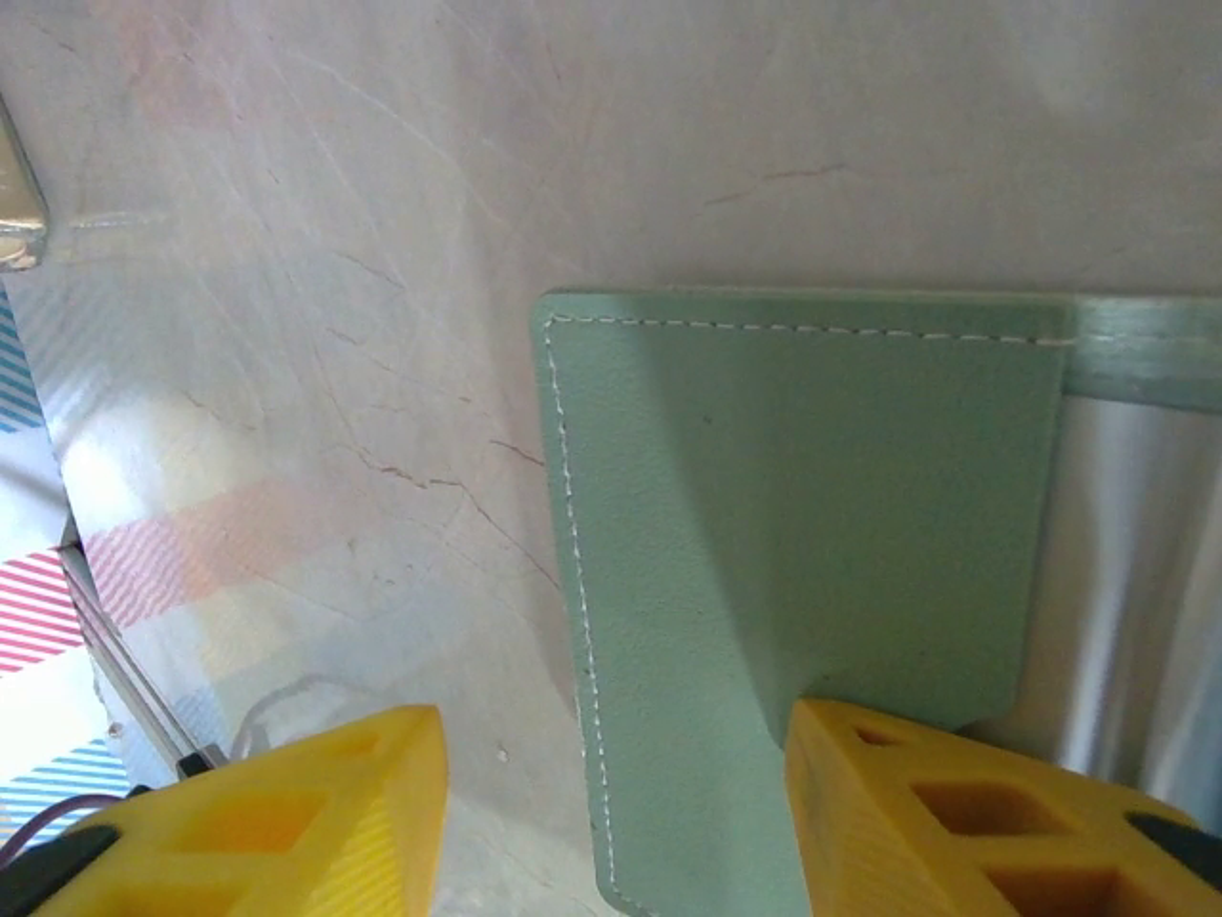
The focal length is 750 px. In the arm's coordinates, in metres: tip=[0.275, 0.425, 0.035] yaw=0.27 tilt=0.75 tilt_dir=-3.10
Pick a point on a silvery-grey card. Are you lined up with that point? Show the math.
Silvery-grey card: pixel (1146, 553)
Going straight down, the gripper lands at: (691, 687)
Gap right in the picture ≈ 0.047 m
Gap up in the picture ≈ 0.034 m
Picture right, in the arm's axes = (cos(yaw), sin(yaw)) = (cos(0.27), sin(0.27)) = (0.964, 0.267)
Picture up, in the arm's axes = (-sin(yaw), cos(yaw)) = (-0.267, 0.964)
Move = gap right × picture right + gap up × picture up = 0.047 × (0.964, 0.267) + 0.034 × (-0.267, 0.964) = (0.036, 0.045) m
Goal = tip + move = (0.275, 0.425) + (0.036, 0.045) = (0.311, 0.470) m
Distance to move = √(0.036² + 0.045²) = 0.058 m
Lined up (within 0.02 m)? 0.058 ≥ 0.02, so no
